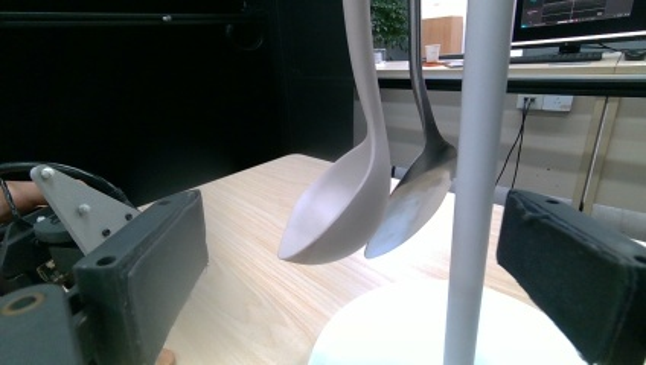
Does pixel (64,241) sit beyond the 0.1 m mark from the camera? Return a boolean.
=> True
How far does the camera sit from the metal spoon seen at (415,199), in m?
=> 0.203 m
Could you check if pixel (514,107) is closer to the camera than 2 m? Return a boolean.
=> True
